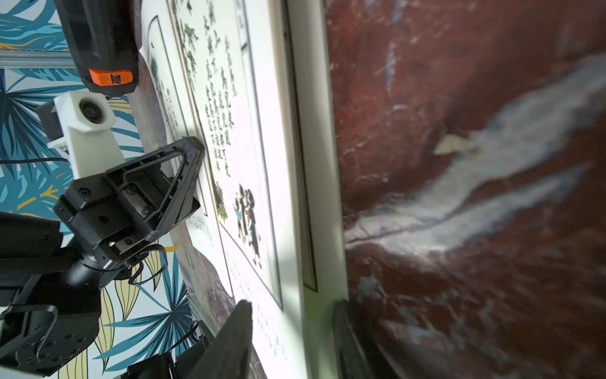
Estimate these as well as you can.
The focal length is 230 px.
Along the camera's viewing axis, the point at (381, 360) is 0.067 m out.
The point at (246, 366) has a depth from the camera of 0.087 m.
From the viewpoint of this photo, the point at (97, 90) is 0.359 m away.
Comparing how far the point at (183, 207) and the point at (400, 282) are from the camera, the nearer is the point at (400, 282).
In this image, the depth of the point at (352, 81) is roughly 0.069 m.
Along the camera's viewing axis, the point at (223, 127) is 0.137 m out.
